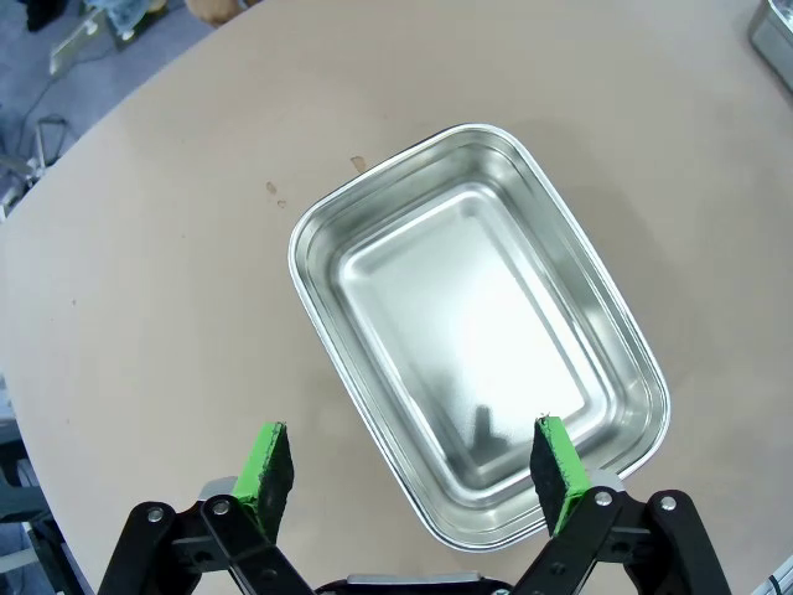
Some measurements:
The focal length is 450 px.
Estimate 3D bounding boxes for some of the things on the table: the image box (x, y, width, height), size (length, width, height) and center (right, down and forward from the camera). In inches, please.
1. silver metal tray: [289, 124, 380, 426], [7.8, 5.1, 2.0], [1.7, 1.0, 8.6] in

